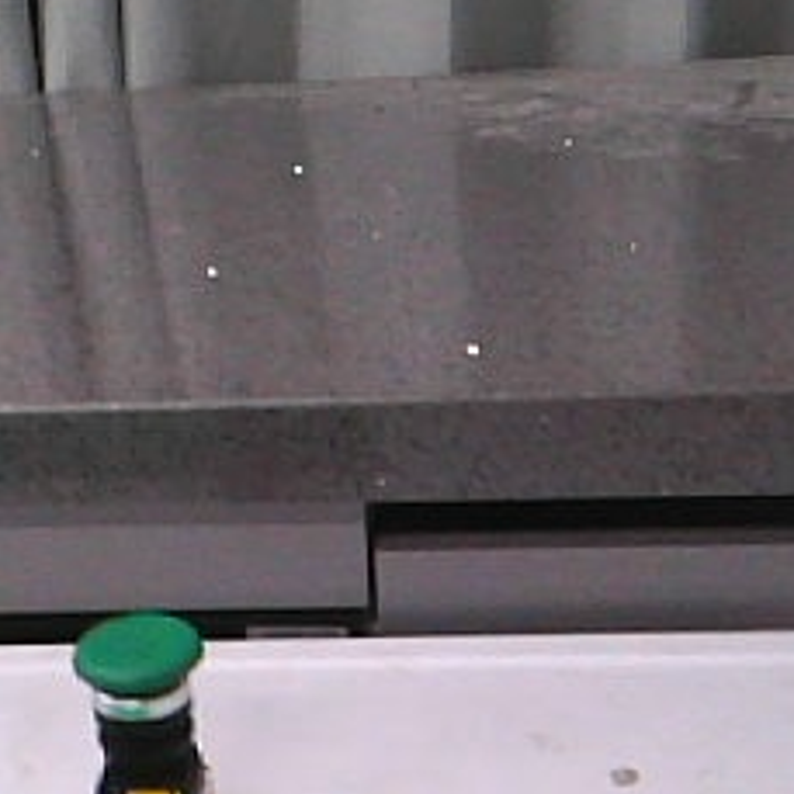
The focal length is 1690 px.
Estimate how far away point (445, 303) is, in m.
0.701
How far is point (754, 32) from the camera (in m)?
1.139
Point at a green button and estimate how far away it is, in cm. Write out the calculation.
Pixel: (140, 657)
Edge pixels: (74, 657), (199, 657)
Size in pixels = 199 - 74 = 125 px
Real size: about 3.6 cm
Distance from the camera = focal length * real size / size in pixels = 1690 * 3.6 / 125 = 48.7 cm
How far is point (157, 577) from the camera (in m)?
0.647
